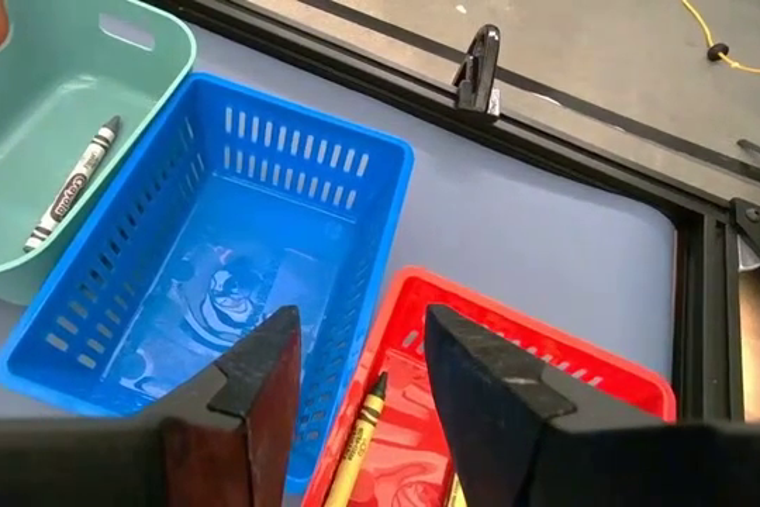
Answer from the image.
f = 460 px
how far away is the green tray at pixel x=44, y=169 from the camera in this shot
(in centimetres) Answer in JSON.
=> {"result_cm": 24.0}
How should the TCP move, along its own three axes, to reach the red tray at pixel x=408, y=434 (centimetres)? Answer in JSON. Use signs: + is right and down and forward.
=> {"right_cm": 2.8, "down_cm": 9.2, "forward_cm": 6.7}
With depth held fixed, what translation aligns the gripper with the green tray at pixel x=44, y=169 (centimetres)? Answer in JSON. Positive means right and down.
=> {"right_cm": -15.8, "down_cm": -1.2}
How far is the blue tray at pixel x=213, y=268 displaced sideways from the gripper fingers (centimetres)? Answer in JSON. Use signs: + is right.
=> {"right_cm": -6.6}
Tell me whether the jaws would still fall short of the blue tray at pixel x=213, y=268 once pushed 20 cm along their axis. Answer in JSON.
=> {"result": false}
